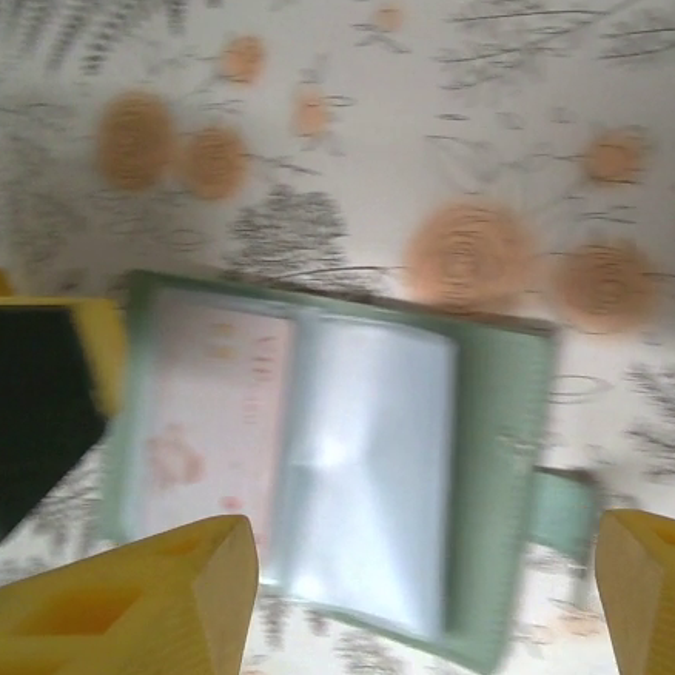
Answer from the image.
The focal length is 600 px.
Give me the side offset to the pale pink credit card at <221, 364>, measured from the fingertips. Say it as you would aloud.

Seven centimetres to the left

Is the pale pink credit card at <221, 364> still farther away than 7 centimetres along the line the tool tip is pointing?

Yes

